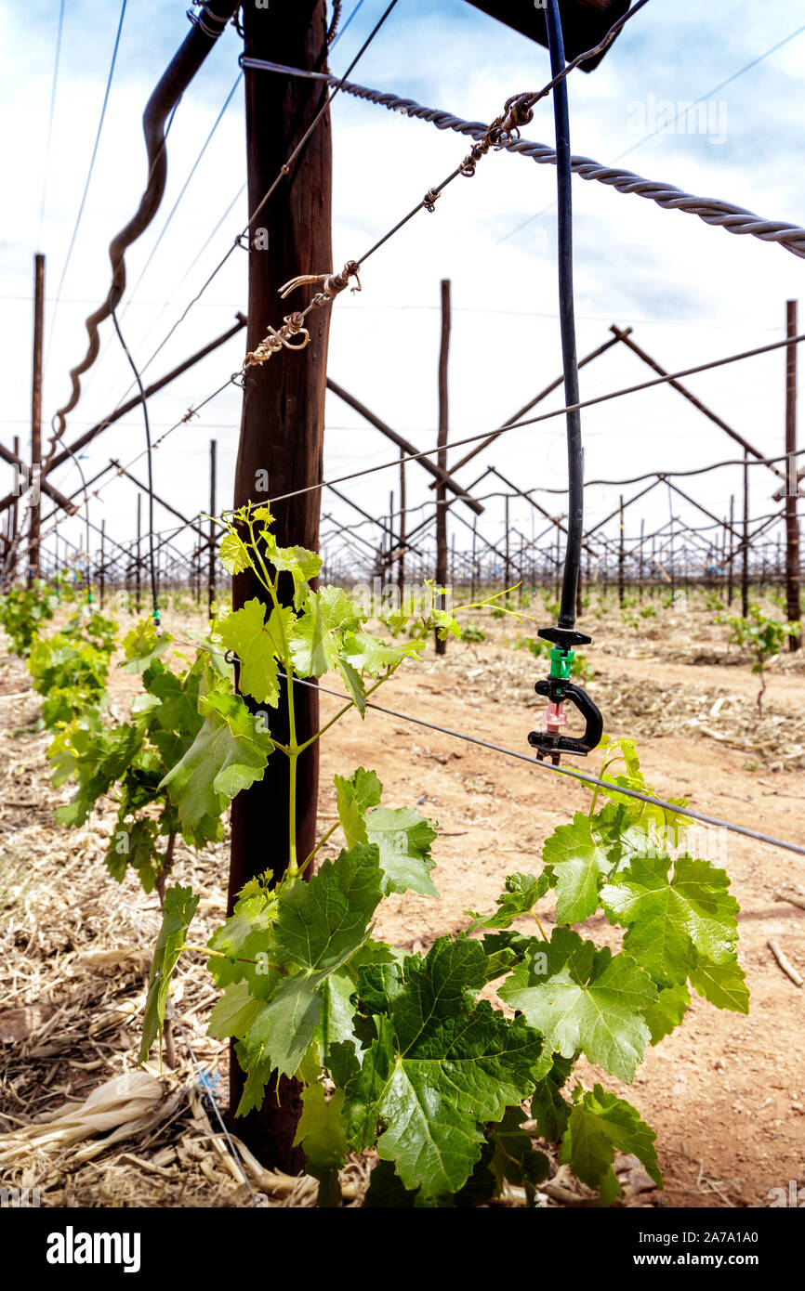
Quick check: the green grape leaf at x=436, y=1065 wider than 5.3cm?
Yep
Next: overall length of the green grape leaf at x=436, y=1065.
Somewhere around 15.9cm.
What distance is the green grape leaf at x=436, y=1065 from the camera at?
About 54.0cm from the camera.
